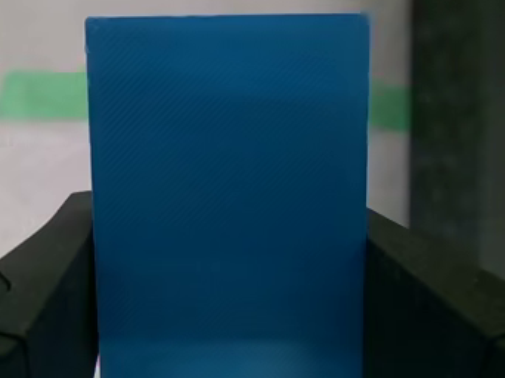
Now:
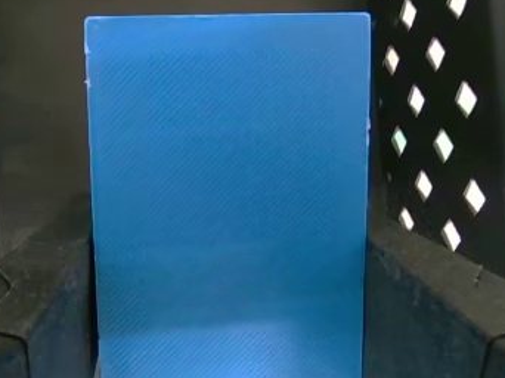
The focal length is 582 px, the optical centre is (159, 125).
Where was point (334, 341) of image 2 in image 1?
moved
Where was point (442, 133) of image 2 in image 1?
out of view
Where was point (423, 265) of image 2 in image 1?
on the gripper
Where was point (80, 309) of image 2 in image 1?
on the gripper
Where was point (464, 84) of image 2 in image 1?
out of view
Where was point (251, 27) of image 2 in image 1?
moved
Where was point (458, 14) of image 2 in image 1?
out of view
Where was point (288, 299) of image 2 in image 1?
moved
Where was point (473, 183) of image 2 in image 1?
out of view
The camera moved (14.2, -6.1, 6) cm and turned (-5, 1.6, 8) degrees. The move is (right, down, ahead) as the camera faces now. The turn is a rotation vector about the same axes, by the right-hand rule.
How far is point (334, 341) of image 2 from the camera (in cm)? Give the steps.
Match in image 1: it moved, so can't triangulate
Estimated depth ≈ 8.5 cm
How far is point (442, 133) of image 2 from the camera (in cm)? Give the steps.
Match in image 1: out of view, so can't triangulate
Estimated depth ≈ 15.0 cm
